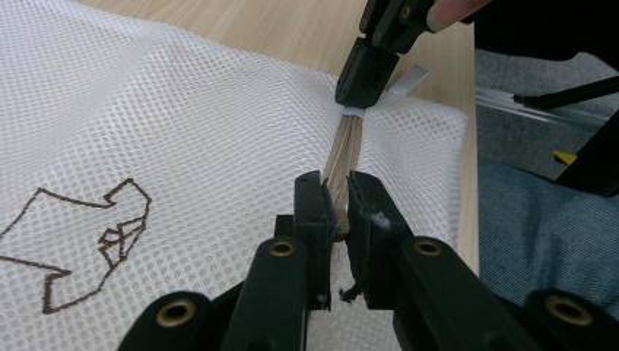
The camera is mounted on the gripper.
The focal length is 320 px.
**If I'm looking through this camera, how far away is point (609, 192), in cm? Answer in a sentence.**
Point (609, 192) is at a depth of 35.5 centimetres.

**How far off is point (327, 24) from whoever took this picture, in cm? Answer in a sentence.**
Point (327, 24) appears at a camera distance of 25.6 centimetres.

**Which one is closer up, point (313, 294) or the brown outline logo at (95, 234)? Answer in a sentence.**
Of the brown outline logo at (95, 234) and point (313, 294), the one nearer the lens is point (313, 294).

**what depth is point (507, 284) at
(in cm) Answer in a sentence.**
Looking through the camera, point (507, 284) is about 22.8 centimetres away.

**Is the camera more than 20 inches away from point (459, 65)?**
no

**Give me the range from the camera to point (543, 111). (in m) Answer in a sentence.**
The camera is separated from point (543, 111) by 1.182 metres.

